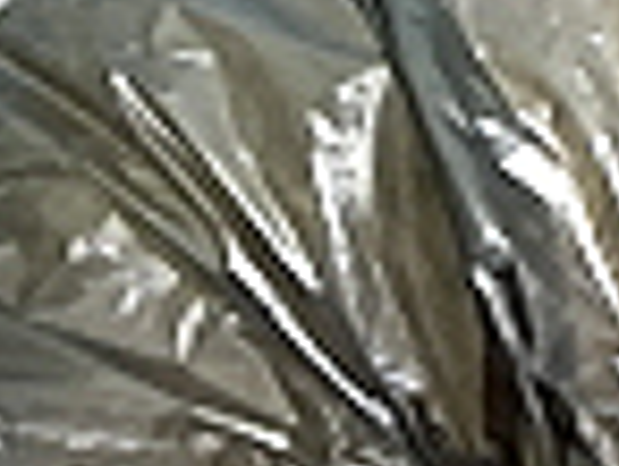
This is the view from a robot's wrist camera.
In this image, the depth of the point at (606, 402) is roughly 10 cm.
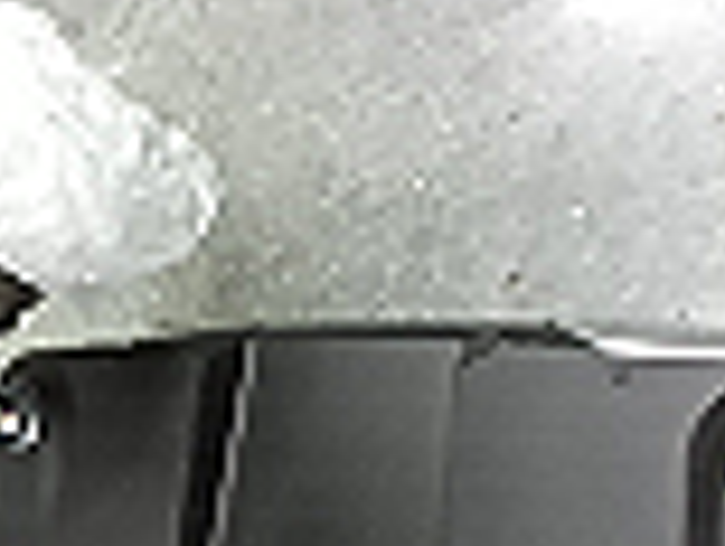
In this image, the depth of the point at (362, 230) is roughly 83 cm.
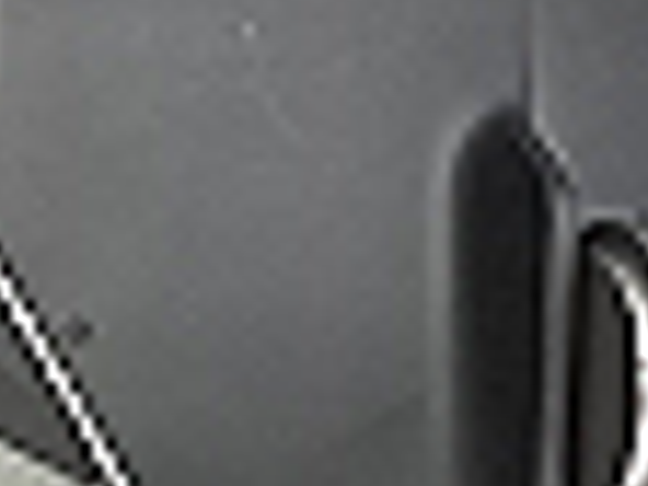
In this image, the depth of the point at (457, 445) is roughly 42 cm.
